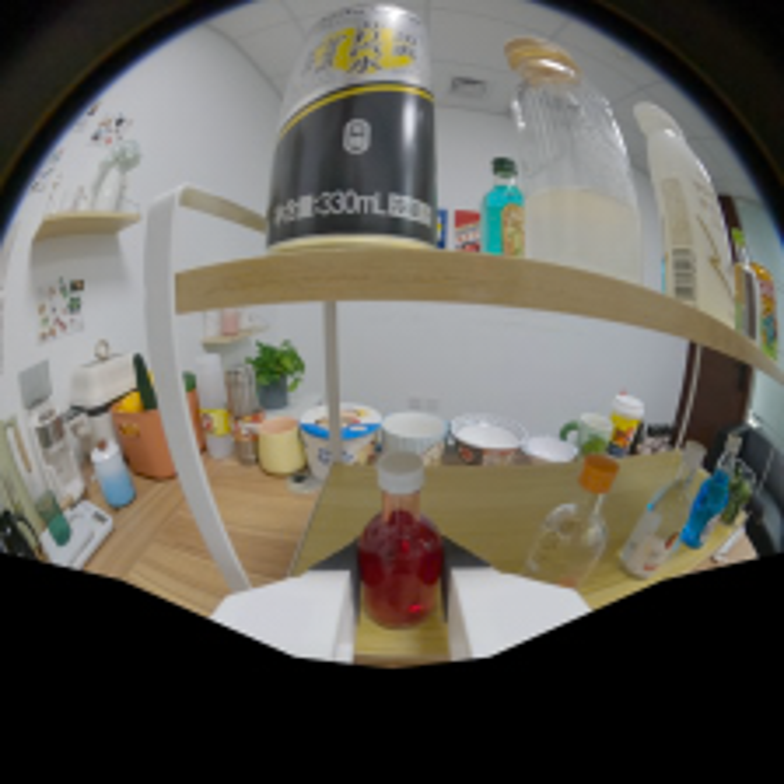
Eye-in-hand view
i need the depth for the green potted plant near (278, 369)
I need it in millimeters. 1224
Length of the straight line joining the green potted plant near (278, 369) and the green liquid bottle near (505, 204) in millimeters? 1198
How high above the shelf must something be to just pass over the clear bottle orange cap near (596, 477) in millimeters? 97
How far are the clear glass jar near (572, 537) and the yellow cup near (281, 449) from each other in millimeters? 490
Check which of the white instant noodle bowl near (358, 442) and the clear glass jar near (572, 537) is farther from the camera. white instant noodle bowl
